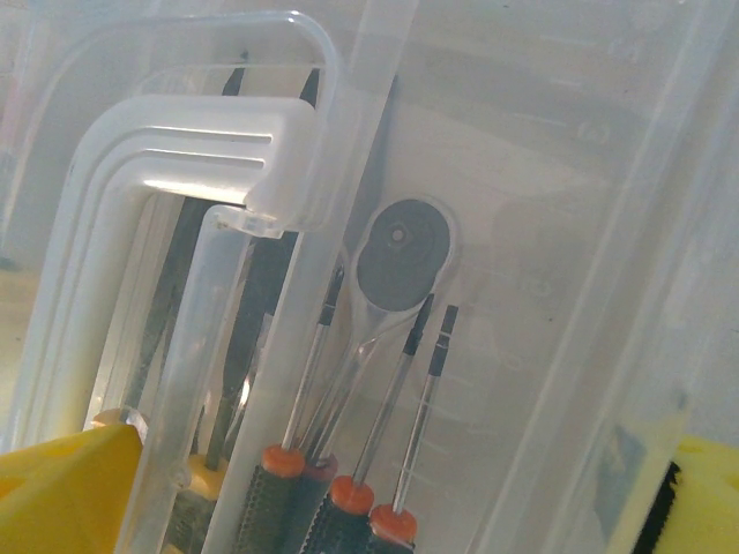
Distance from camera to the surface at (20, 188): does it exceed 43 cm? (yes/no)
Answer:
No
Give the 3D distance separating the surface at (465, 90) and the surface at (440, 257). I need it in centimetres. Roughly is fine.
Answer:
7 cm
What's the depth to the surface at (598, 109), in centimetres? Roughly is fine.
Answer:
16 cm
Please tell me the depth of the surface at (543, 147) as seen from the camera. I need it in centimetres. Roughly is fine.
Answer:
17 cm
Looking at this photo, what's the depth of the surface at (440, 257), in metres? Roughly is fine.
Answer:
0.18 m
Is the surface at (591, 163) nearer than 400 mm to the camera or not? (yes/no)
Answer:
Yes
